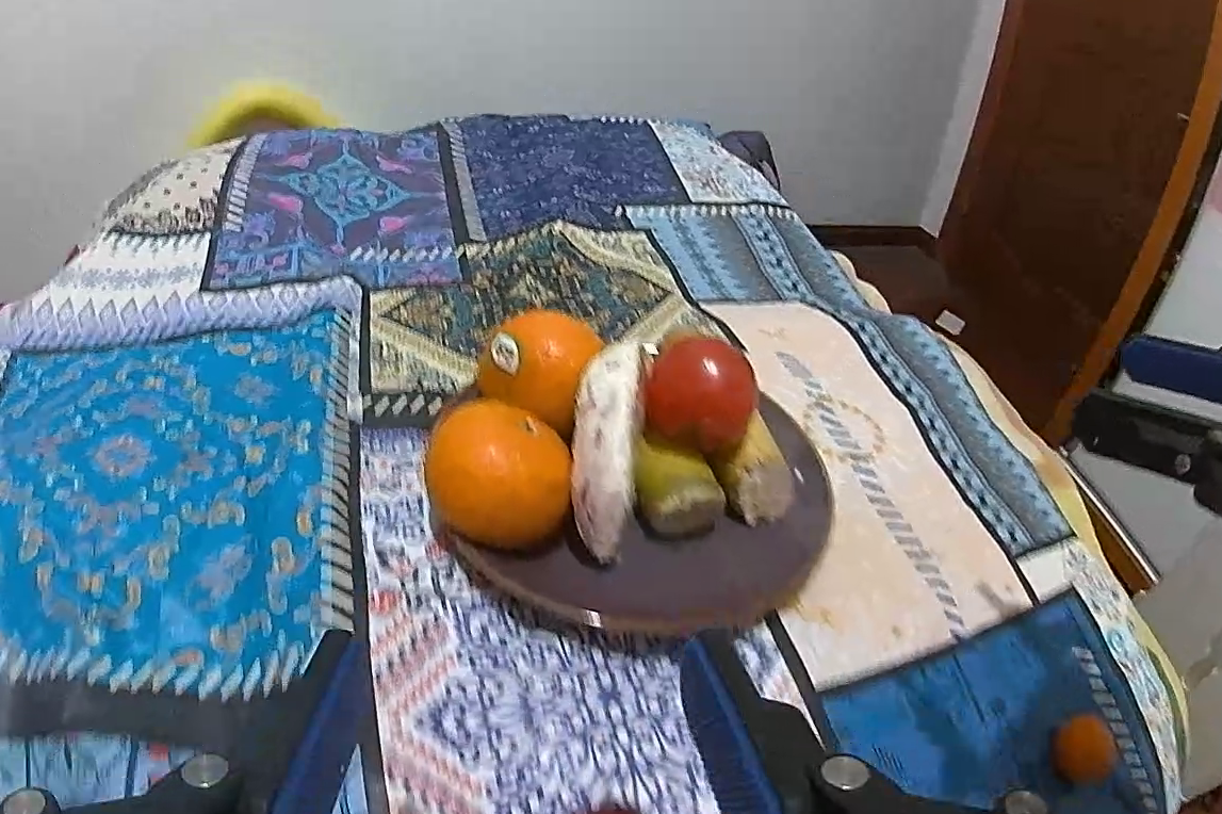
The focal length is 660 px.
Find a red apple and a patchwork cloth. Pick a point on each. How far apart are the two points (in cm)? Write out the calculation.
Red apple: at (700, 387), depth: about 26.4 cm
Patchwork cloth: at (156, 488), depth: about 28.4 cm
Offset across the image: about 25.7 cm
Depth offset = 28.4 - 26.4 = 2.0 cm
Straight-line distance = sqrt(offset across the image^2 + depth offset^2) = sqrt(25.7^2 + 2.0^2) = 25.8 cm
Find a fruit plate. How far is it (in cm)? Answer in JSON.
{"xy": [730, 575], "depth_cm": 27.3}
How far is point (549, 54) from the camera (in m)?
1.19
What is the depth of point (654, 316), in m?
0.44
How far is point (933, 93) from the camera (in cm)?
151.4
